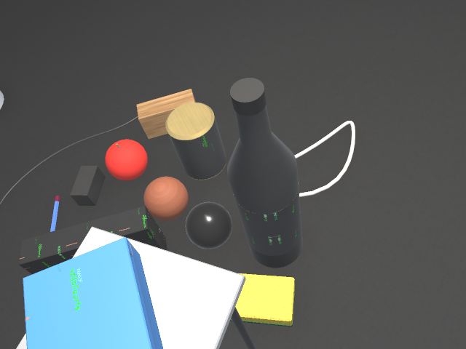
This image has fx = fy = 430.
### Compare the depth of the bottle seen at x=264, y=180 and the block seen at x=87, y=185. Which is farther?
The block

### Need to know the nearer one: the ball seen at x=208, y=225 or point x=130, y=312.
Point x=130, y=312

### Depth ordering question: point x=164, y=193 in front of point x=148, y=122 relative to the camera?
Yes

### From point x=144, y=268, how far is the bottle seen at x=264, y=180?
18.0cm

### Point x=144, y=268: less than 20cm from camera?
No

